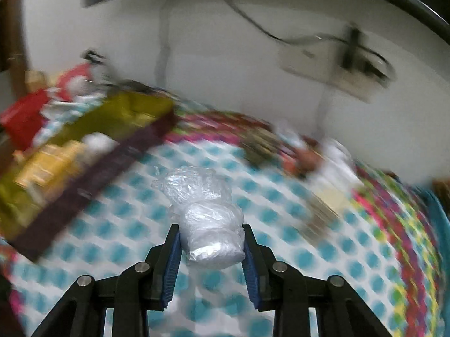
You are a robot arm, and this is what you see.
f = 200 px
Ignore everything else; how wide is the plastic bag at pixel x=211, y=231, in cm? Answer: Around 3.3 cm, I'd say.
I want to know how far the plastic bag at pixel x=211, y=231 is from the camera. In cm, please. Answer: The depth is 9.6 cm.
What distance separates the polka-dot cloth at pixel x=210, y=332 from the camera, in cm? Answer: Somewhere near 12.9 cm.
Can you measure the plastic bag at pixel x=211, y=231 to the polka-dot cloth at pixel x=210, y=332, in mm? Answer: Looks like 108 mm.
